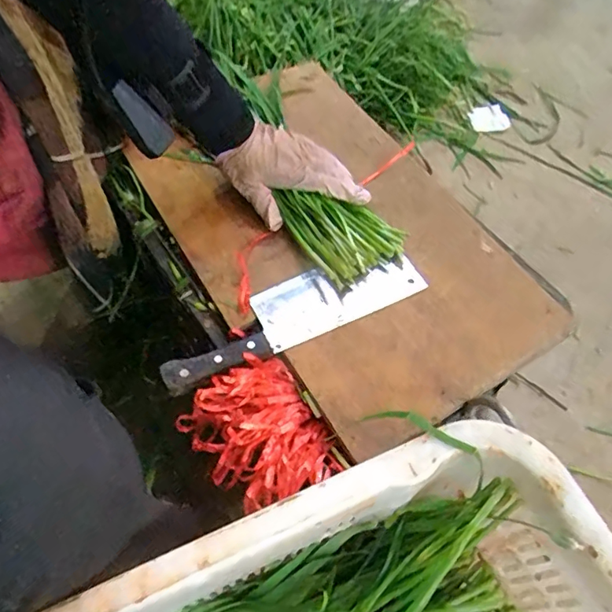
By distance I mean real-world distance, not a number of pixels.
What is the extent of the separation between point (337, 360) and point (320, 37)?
32.38 inches

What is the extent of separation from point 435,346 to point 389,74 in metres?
0.787

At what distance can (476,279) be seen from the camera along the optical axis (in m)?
0.518

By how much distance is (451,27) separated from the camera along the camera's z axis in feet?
4.238

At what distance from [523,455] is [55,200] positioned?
46.7cm

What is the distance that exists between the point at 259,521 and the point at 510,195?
820mm

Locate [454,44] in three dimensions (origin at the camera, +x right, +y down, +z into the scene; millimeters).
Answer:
(369, -649, 1263)

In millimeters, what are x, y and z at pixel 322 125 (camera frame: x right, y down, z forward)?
(22, -229, 647)

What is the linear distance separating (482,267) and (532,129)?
2.257ft

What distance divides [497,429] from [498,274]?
0.202 meters

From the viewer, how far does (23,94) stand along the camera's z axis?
44.5 cm

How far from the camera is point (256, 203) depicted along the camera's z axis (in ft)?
1.732

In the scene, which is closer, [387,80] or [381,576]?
[381,576]

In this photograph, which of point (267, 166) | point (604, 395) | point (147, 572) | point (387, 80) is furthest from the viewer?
point (387, 80)

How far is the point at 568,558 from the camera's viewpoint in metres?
0.349

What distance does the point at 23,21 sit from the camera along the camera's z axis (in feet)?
1.446

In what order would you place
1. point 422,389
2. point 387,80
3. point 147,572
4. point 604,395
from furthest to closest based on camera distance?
point 387,80 > point 604,395 > point 422,389 > point 147,572

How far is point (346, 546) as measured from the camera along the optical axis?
42.9 centimetres

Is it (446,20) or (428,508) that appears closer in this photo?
(428,508)

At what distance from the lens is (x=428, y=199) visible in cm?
58.6

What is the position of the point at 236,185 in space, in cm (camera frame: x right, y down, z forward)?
(-7.3, -12.6, 53.1)

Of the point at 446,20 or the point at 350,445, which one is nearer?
the point at 350,445

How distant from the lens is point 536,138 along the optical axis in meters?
1.054
